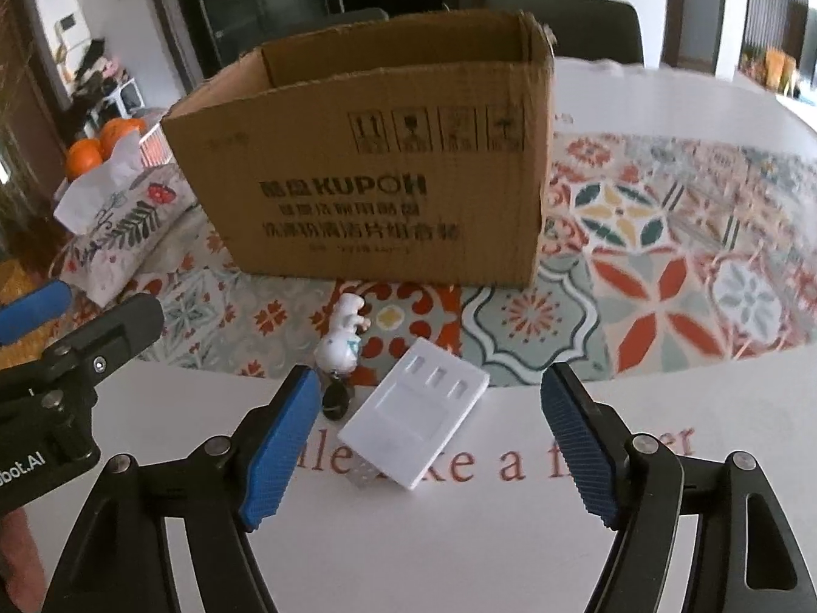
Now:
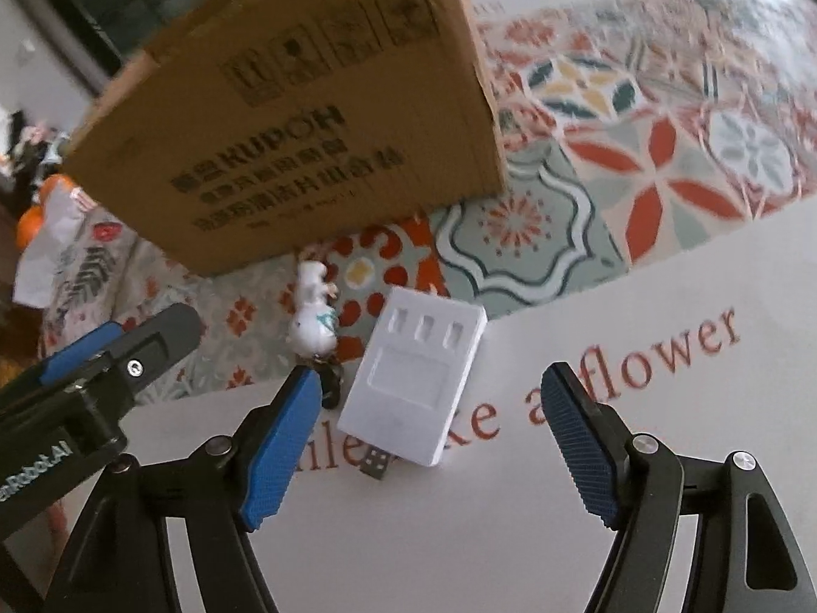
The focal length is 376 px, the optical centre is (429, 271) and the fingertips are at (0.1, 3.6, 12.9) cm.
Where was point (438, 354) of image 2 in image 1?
[441, 401]
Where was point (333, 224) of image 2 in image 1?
[379, 270]
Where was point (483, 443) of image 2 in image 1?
[456, 483]
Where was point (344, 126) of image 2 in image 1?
[424, 195]
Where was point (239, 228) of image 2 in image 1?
[299, 244]
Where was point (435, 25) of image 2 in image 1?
[522, 142]
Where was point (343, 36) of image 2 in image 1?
[452, 128]
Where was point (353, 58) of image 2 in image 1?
[453, 147]
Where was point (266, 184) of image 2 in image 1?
[340, 217]
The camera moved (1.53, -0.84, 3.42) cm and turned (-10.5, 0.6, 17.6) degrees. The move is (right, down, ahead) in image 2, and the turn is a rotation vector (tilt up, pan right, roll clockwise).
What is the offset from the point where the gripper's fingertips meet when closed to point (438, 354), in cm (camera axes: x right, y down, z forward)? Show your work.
In image 1: (441, 401)
Lens distortion: too large to triangulate
Estimated depth ≈ 16.0 cm
Right of the camera = (x - centre x) · depth / focal length = (438 - 429) · 16.0 / 376 = 0.4 cm
Down from the camera = (y - centre y) · depth / focal length = (354 - 271) · 16.0 / 376 = 3.5 cm
Offset = (right, down, depth) - fingertips = (0.4, 3.5, 16.0) - (0.1, 3.6, 12.9) = (0.3, -0.1, 3.1) cm
Would the fingertips close on that exact spot? no
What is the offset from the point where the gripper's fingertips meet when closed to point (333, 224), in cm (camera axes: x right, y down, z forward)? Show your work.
In image 1: (379, 270)
Lens distortion: too large to triangulate
Estimated depth ≈ 21.6 cm
Right of the camera ≈ -5.7 cm
Down from the camera ≈ -2.8 cm
Offset = (right, down, depth) - fingertips = (-5.7, -2.8, 21.6) - (0.1, 3.6, 12.9) = (-5.8, -6.4, 8.7) cm
Would the fingertips close on that exact spot? no
